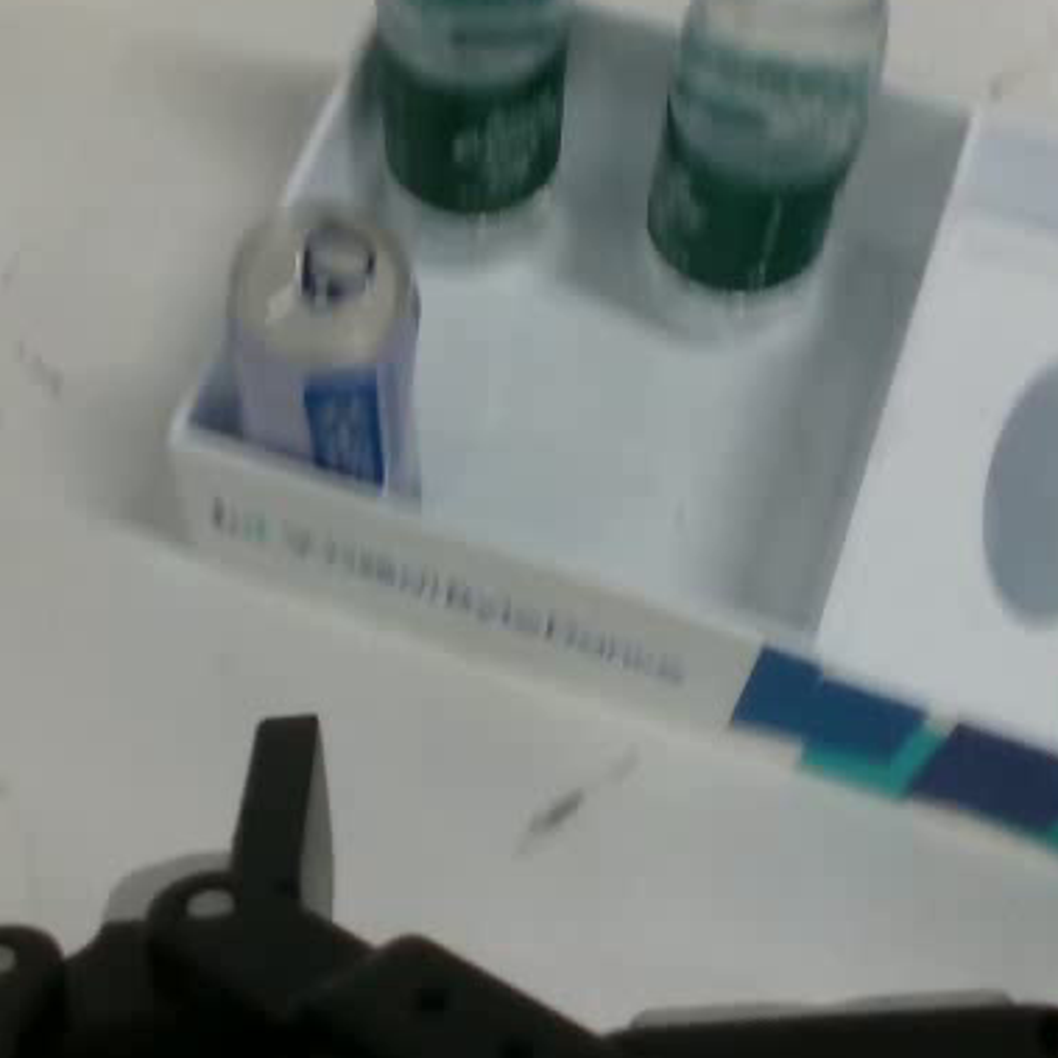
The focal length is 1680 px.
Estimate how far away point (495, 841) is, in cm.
51.1
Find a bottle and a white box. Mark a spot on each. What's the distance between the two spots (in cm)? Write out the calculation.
Bottle: pixel (785, 37), depth ≈ 45.8 cm
White box: pixel (746, 534), depth ≈ 55.3 cm
Difference across the image ≈ 13.4 cm
Depth difference = 55.3 - 45.8 = 9.5 cm
Straight-line distance = sqrt(difference across the image^2 + depth difference^2) = sqrt(13.4^2 + 9.5^2) = 16.4 cm
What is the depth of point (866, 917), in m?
0.503
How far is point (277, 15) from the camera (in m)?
0.651
